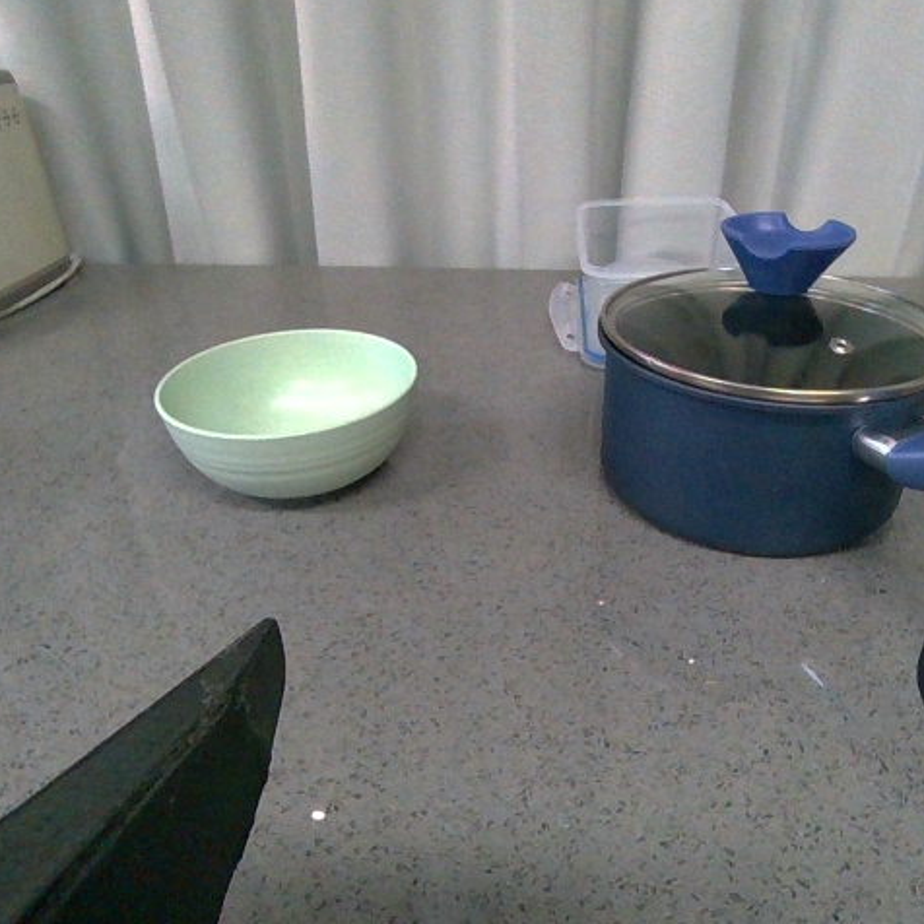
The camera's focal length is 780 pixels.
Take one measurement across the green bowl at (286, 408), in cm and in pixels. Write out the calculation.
Actual span: about 12.0 cm
Edge pixels: (163, 422), (411, 408)
Span in pixels = sqrt((411 - 163)^2 + (422 - 408)^2) = 248 px
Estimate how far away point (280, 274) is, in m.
0.761
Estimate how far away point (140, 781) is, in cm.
7.0
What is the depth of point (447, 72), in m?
0.698
